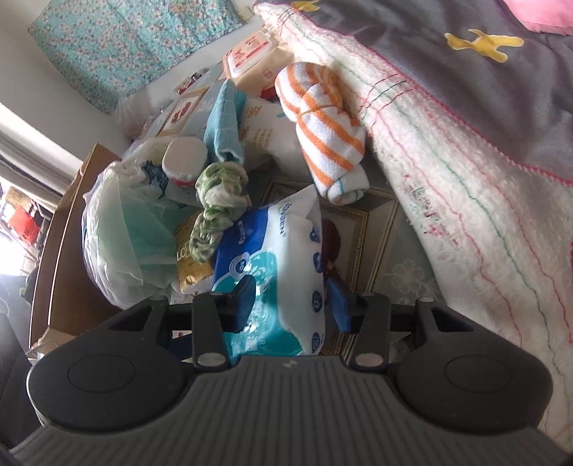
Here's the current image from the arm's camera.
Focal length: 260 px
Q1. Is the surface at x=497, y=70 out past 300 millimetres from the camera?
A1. no

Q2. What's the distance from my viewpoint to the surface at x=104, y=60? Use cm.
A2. around 134.2 centimetres

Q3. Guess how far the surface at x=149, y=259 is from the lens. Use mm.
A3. around 255 millimetres

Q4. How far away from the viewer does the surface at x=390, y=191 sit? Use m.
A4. around 0.199 metres

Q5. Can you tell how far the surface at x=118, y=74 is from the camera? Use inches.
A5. around 58.0 inches

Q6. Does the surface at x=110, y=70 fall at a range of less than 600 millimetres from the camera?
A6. no

